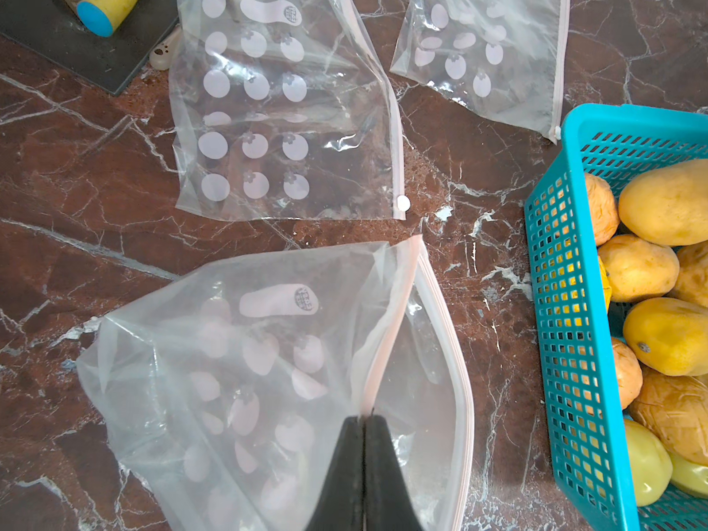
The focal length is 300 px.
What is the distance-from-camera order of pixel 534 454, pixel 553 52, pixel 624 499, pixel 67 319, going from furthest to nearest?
pixel 553 52, pixel 534 454, pixel 67 319, pixel 624 499

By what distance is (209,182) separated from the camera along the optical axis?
0.289 metres

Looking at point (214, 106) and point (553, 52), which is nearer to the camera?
point (214, 106)

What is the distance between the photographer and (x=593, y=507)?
21.9cm

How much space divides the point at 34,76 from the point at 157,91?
4.30 inches

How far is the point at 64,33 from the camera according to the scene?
0.305 metres

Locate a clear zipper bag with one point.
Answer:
(240, 367)

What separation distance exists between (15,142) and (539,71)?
1.866ft

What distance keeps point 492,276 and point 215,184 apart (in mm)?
294

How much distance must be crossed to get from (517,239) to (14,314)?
18.71 inches

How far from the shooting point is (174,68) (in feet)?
0.964

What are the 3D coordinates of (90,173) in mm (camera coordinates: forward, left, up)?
(286, 246, 81)

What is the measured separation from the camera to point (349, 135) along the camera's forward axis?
31.6 centimetres

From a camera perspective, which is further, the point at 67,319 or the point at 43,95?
the point at 43,95

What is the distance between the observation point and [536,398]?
294 mm

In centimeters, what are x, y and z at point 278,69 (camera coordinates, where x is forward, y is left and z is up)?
(31.6, 7.9, 19.3)

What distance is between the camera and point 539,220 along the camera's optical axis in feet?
0.962

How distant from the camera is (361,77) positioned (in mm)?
331
